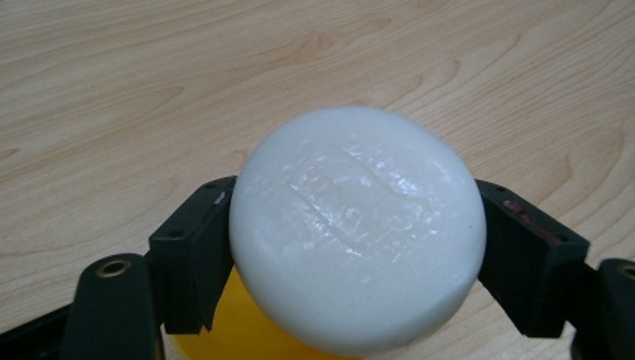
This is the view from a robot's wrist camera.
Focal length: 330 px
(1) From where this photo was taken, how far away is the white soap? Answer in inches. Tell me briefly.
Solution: 2.9 inches from the camera.
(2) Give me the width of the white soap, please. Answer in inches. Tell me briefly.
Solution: Something like 2.3 inches.
